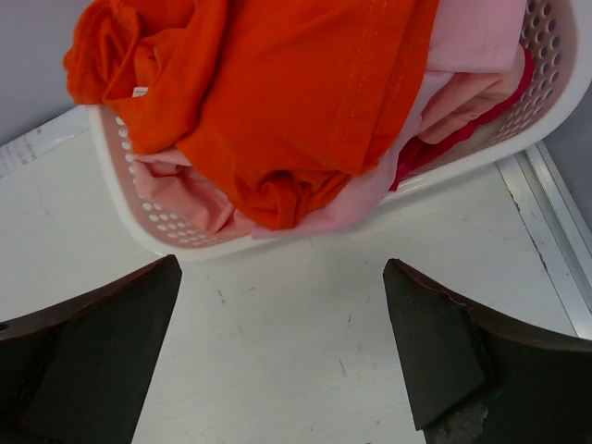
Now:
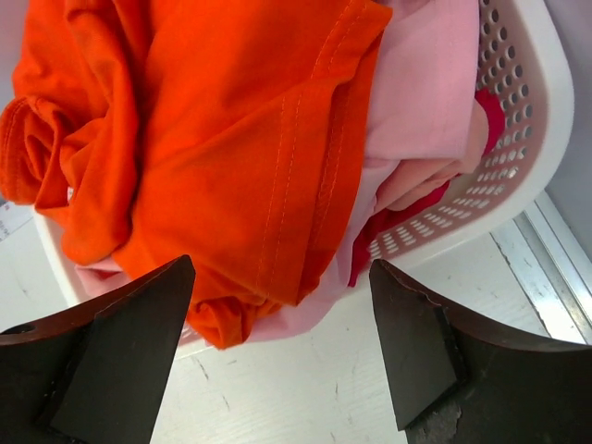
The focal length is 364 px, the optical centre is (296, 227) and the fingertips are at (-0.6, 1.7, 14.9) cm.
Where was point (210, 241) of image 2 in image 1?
[285, 117]
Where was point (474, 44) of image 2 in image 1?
out of view
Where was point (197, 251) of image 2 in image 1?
[272, 126]
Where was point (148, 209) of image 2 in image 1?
[224, 95]
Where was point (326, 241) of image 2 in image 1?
[388, 128]
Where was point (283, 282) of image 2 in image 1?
[351, 154]
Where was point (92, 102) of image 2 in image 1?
[171, 13]
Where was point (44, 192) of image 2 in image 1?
[113, 87]
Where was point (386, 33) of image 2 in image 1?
out of view
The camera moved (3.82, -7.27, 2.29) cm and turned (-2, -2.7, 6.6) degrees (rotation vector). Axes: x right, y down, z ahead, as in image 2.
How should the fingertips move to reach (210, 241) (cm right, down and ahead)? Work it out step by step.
Match in image 1: (285, 117)
Lens distortion: small
With the camera's turn undone = (285, 117) rotated by (2, 2.7, -6.6) degrees = (289, 104)
Shift in y = 104 − 241 = -137 px
Pixels from centre = 104 − 227 = -123 px
Depth = (focal length × move down − pixels from centre × move ahead) / shift = (364 × (-7.27) − (-123) × 2.29) / (-137) = (-2646.28 − (-281.67)) / (-137) = -2364.61 / (-137) = 17.3 cm
Right of the camera = (x − centre x) × depth / focal length = (210 − 296) × 17.3 / 364 = -4.1 cm
Down from the camera = (y − centre y) × depth / focal length = (241 − 227) × 17.3 / 364 = 0.7 cm
From the fingertips = (right, down, depth) − fingertips = (-4.1, 0.7, 17.3) − (-0.6, 1.7, 14.9) = (-3.5, -1.0, 2.4) cm
Would closing now pinch that exact spot? no
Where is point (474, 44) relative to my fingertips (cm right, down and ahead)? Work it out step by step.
Match in image 1: out of view, so can't triangulate
Estimated depth ≈ 16.8 cm
Right of the camera ≈ 8.4 cm
Down from the camera ≈ -8.6 cm
From the fingertips = (right, down, depth) − fingertips = (8.4, -8.6, 16.8) − (-0.6, 1.7, 14.9) = (9.0, -10.3, 1.9) cm
Would closing now pinch that exact spot? no
